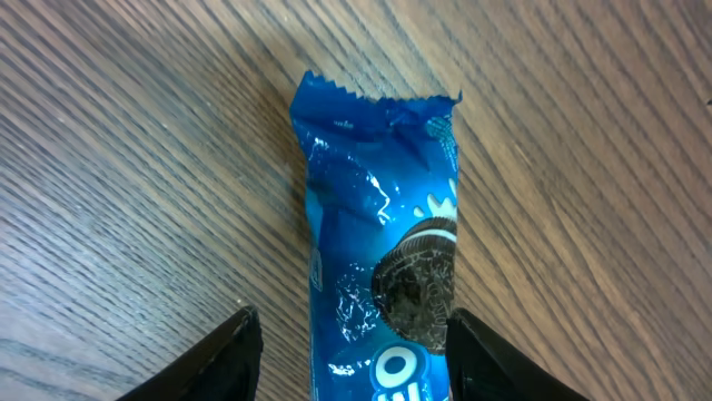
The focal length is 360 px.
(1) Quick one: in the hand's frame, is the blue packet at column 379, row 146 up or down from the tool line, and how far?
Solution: 43 mm up.
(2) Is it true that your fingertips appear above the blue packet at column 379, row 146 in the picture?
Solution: No.
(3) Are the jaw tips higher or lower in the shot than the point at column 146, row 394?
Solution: Higher.
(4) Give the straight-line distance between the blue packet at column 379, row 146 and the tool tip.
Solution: Around 50 mm.
